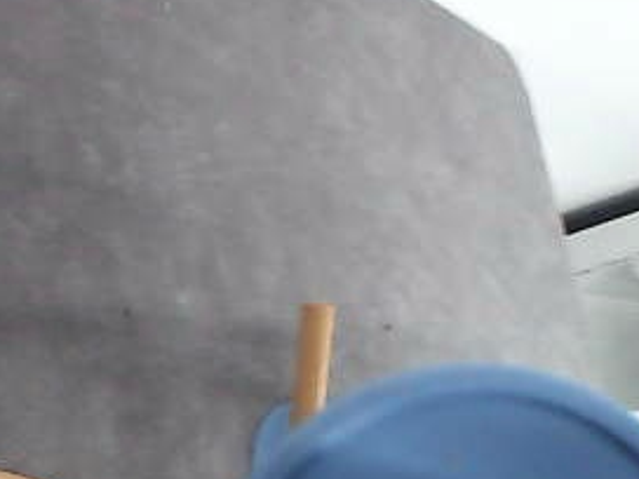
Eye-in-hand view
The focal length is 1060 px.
**Question:** Does the camera see pixel (268, 123) from a shorter distance than pixel (146, 447)? Write 1 for yes and 0 for no.
**Answer:** 0

**Question:** Report the depth value at pixel (116, 153). Tell me briefly.
**Answer:** Looks like 527 mm.

**Question:** Report the depth value at pixel (337, 477). Tell me briefly.
**Answer:** Looks like 105 mm.

**Question:** Quick one: depth of pixel (149, 386)? Answer in a sentence.
**Answer:** It's roughly 493 mm from the lens.

**Question:** Camera distance of pixel (362, 428)? Tell me briefly.
**Answer:** Looks like 106 mm.

**Question:** Please determine how far apart pixel (149, 386) and pixel (95, 66) are. Answer in a sentence.
**Answer:** The distance is about 155 mm.

